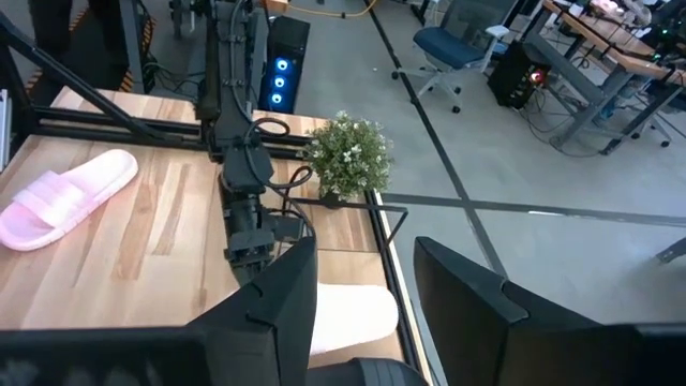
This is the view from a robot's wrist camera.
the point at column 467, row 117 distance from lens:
3.18 m
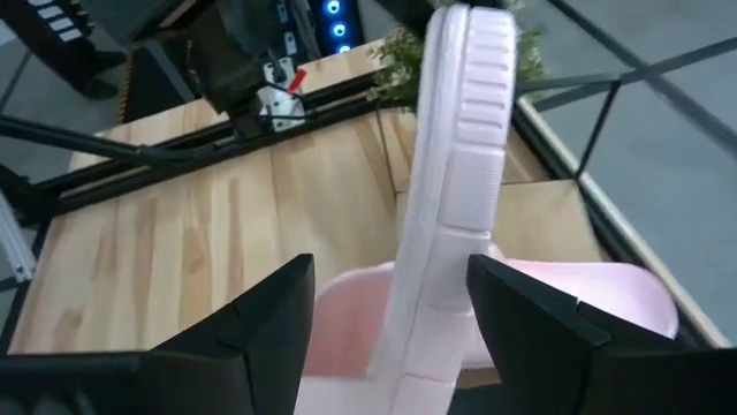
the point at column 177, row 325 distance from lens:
0.45 m
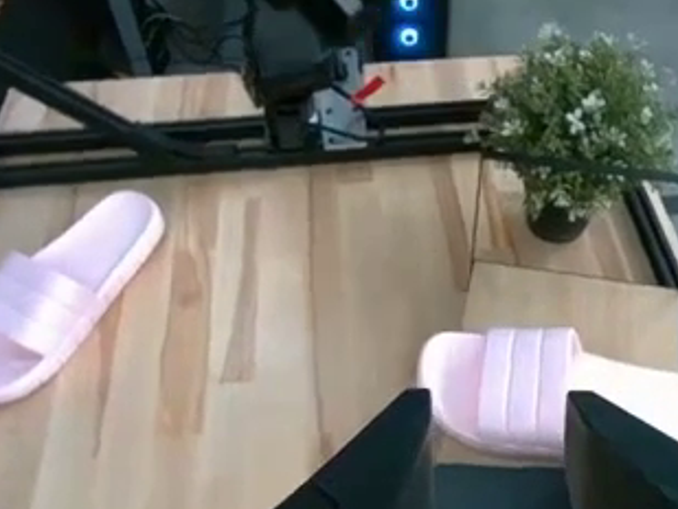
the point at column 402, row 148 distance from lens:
0.84 m
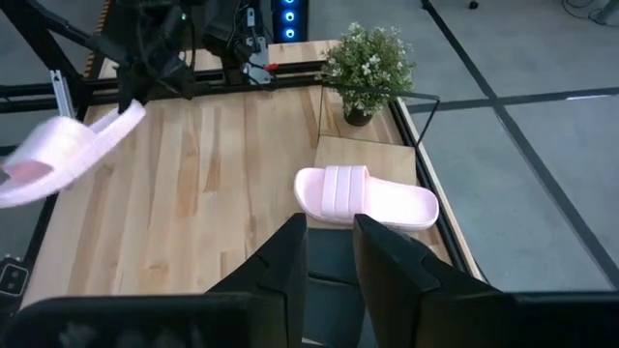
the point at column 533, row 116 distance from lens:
1.99 m
